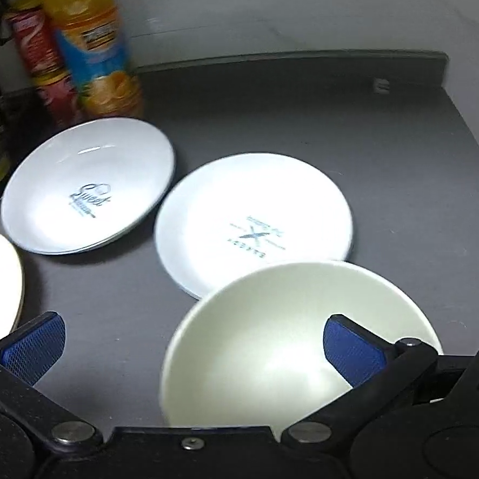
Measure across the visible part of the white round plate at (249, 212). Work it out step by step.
Real size ≈ 17.6 cm
Opposite edges: (155, 243), (340, 192)
Apparent size = √((340 - 155)² + (243 - 192)²) = 192 px
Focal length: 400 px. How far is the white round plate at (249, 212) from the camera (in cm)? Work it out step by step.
Distance = focal length · real size / apparent size = 400 · 17.6 / 192 = 36.7 cm
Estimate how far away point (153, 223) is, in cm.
41.5
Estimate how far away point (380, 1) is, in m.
0.418
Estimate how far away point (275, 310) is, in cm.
24.9
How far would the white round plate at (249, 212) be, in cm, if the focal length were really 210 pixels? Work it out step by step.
Distance = focal length · real size / apparent size = 210 · 17.6 / 192 = 19.3 cm
